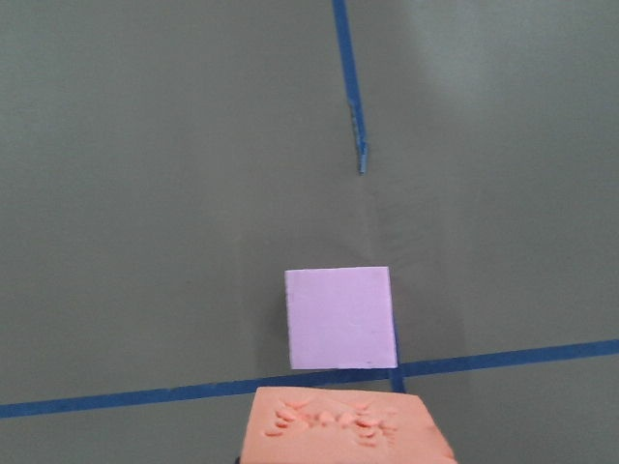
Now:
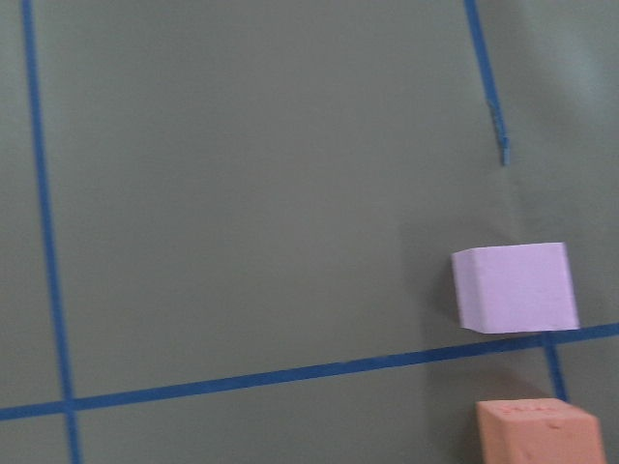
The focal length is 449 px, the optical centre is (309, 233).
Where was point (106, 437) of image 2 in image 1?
out of view
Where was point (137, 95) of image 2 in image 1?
[16, 104]
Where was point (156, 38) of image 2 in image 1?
[36, 43]
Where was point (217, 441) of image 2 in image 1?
out of view
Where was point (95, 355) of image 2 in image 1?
out of view
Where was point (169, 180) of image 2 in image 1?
[49, 194]
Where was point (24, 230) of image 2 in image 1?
out of view
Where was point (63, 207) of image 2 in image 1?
out of view
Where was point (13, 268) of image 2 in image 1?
out of view
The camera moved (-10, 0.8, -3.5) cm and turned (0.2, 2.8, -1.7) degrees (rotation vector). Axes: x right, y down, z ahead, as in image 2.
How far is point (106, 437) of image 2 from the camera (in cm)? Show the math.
Match in image 1: out of view, so can't triangulate
Estimated depth ≈ 35.0 cm
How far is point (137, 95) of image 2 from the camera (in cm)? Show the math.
Match in image 1: (16, 104)
Lens distortion: small
With the camera's turn undone = (16, 104) rotated by (-0.2, -2.8, 1.7) degrees = (-12, 92)
Parallax in x = -12 - 137 = -149 px
Pixels from centre = -12 - 309 = -321 px
Depth = (focal length · move right - pixels from centre · move ahead) / parallax = (449 · (-10) - (-321) · (-3.5)) / (-149) = (-4490 - 1123.5) / (-149) = -5613.5 / (-149) = 37.7 cm
